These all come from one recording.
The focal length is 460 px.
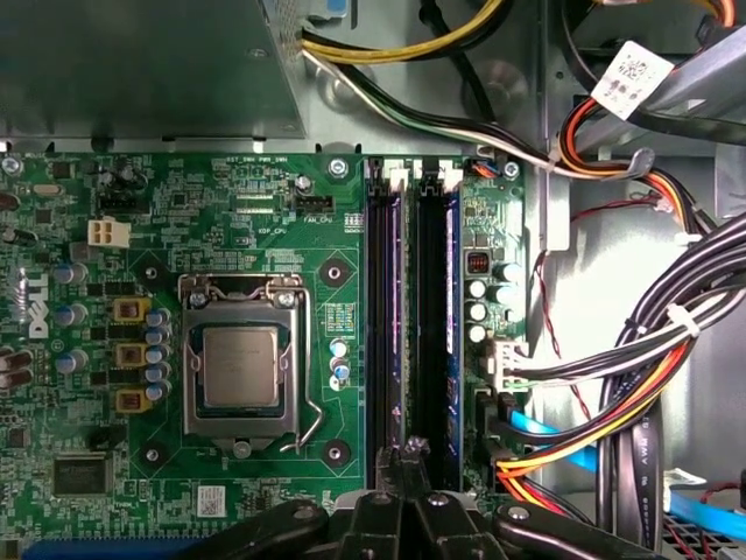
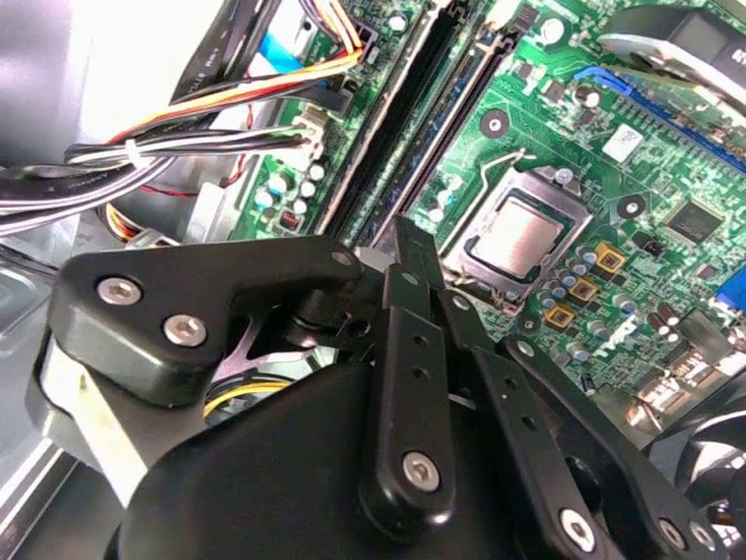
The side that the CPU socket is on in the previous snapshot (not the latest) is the left.
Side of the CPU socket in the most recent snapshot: right.
